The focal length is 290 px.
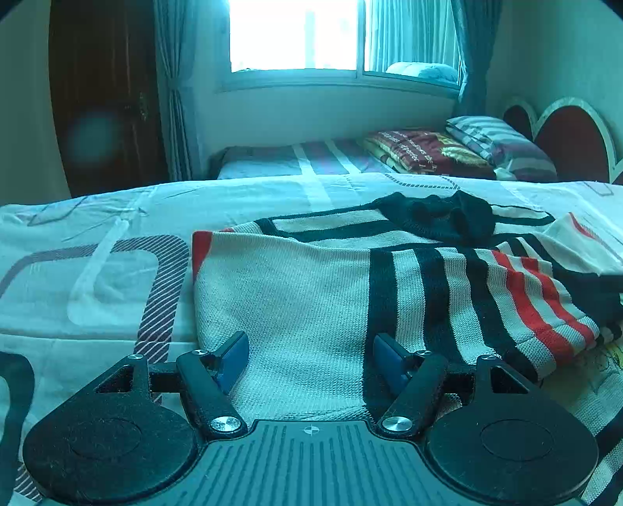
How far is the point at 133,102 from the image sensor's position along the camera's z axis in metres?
1.325

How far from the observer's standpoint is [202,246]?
0.192 m

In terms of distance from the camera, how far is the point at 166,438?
49 millimetres

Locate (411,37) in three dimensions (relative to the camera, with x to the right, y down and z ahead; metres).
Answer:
(1.114, -2.466, 2.481)

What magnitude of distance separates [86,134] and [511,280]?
2.115m

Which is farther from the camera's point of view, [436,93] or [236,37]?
[436,93]

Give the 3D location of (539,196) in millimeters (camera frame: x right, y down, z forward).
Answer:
(383, -103, 373)

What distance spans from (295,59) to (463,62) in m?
1.168

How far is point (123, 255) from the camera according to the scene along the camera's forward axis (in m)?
0.214

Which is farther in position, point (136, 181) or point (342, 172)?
point (136, 181)

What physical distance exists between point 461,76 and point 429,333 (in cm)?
225.5

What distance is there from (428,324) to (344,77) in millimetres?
1801

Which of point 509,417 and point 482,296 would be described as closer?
point 509,417

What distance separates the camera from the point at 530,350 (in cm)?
12.8

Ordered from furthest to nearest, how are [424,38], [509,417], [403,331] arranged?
[424,38], [403,331], [509,417]

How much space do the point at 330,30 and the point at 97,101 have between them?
1.532m

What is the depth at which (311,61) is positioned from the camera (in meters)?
1.590

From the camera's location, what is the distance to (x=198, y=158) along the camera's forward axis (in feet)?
4.923

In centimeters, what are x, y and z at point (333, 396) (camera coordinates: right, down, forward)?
(1.0, 6.5, 12.0)

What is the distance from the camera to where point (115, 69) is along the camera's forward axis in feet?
3.854

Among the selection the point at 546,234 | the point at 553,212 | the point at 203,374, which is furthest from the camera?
the point at 553,212

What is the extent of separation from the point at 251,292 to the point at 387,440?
0.411 ft

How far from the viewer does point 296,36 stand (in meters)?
1.480
